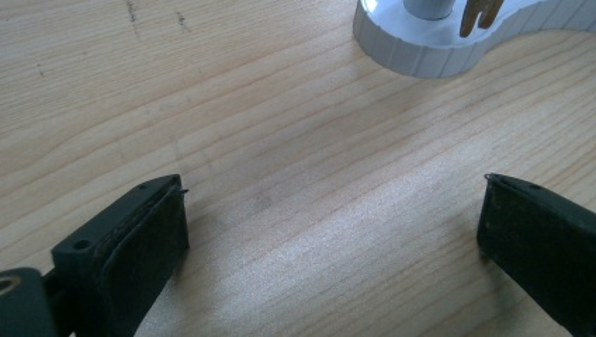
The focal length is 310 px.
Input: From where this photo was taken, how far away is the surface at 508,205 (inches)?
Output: Approximately 2.9 inches.
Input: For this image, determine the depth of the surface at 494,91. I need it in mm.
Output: Approximately 121 millimetres.
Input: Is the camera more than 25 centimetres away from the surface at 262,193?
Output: No.
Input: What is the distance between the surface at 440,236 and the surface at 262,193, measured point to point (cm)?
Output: Approximately 5.9 centimetres.
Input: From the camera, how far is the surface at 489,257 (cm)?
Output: Approximately 9.0 centimetres.
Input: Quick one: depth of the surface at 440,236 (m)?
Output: Approximately 0.096 metres.
